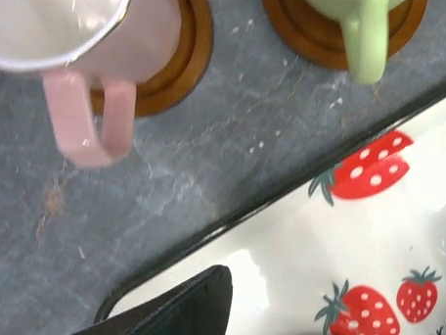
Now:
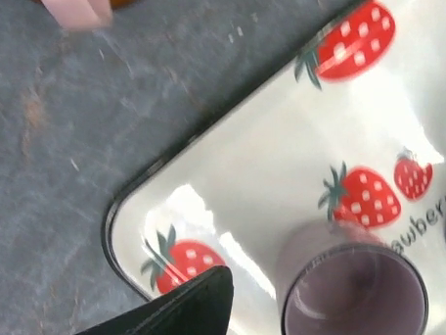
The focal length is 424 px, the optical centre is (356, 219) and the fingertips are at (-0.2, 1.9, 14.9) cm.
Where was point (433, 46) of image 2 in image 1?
out of view
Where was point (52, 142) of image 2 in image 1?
[65, 230]
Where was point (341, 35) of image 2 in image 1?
[359, 159]
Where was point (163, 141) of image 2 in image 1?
[170, 240]
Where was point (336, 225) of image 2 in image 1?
out of view
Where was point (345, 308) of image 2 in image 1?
out of view
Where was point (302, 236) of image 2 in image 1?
out of view
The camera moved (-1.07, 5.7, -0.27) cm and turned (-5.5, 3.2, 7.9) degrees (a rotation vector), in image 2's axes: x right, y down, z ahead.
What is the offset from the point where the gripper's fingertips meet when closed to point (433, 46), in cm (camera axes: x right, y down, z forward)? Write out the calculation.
Match in image 1: out of view, so can't triangulate
Estimated depth ≈ 30.9 cm
Right of the camera = (x - centre x) * depth / focal length = (433 - 356) * 30.9 / 424 = 5.6 cm
Down from the camera = (y - centre y) * depth / focal length = (46 - 219) * 30.9 / 424 = -12.6 cm
From the fingertips = (right, down, depth) - fingertips = (5.6, -12.6, 30.9) - (-0.2, 1.9, 14.9) = (5.8, -14.5, 16.0) cm
Is that point where the fingertips would close? no
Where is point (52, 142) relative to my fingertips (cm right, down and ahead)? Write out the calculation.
Match in image 1: (65, 230)
Lens distortion: small
Corrected for the turn = (65, 230) rotated by (5.5, -3.2, -7.9) degrees = (31, 232)
Shift in y = 232 - 142 = 90 px
Pixels from centre = 232 - 219 = 13 px
Depth = (focal length * move down - pixels from centre * move ahead) / shift = (424 * 5.7 - 13 * (-0.27)) / 90 = (2416.8 - (-3.51)) / 90 = 2420.31 / 90 = 26.9 cm
Right of the camera ≈ -19.6 cm
Down from the camera ≈ -4.9 cm
From the fingertips = (right, down, depth) - fingertips = (-19.6, -4.9, 26.9) - (-0.2, 1.9, 14.9) = (-19.4, -6.8, 12.0) cm
Is that point where the fingertips would close? no
